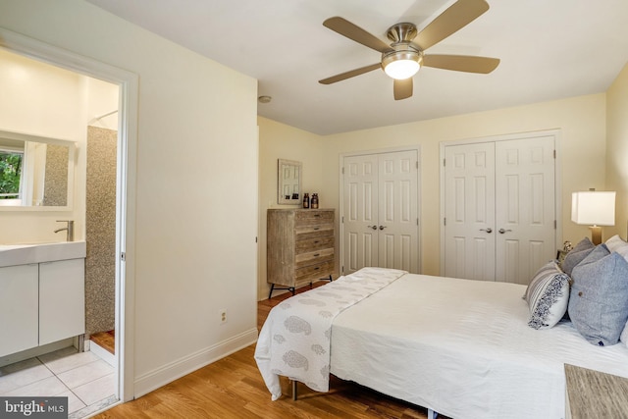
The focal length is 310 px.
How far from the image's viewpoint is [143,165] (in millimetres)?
2047

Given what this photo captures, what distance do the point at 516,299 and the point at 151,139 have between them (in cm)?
275

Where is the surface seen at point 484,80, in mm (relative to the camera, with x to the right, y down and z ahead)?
(1579, -1192, 2852)

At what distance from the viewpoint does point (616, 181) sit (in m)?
2.75

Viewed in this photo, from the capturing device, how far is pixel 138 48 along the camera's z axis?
2027 millimetres

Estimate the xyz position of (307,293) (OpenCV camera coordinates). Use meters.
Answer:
(-0.05, 0.62, 2.26)

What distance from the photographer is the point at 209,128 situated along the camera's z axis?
2455mm

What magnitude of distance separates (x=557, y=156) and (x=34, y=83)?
5095 mm

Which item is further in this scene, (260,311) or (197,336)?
(260,311)

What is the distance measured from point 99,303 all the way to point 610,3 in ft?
13.8

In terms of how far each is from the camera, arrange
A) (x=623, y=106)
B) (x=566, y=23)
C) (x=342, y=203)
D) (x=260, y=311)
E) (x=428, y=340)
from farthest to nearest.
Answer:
(x=342, y=203), (x=260, y=311), (x=623, y=106), (x=566, y=23), (x=428, y=340)

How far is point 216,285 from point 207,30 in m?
1.87

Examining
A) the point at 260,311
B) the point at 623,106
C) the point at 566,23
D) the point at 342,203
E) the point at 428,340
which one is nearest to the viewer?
the point at 428,340

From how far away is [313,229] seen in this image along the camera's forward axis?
4.18m

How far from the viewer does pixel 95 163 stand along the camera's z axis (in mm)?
2797

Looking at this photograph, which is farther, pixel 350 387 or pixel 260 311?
pixel 260 311

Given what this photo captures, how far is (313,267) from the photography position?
4.19m

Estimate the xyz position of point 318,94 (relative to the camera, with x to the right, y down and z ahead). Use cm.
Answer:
(5, -120, 321)

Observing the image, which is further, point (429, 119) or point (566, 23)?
point (429, 119)

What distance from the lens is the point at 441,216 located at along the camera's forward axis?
4.05 metres

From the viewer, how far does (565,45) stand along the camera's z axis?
2.21m

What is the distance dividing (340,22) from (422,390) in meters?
1.93

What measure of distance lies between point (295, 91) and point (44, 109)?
7.20ft
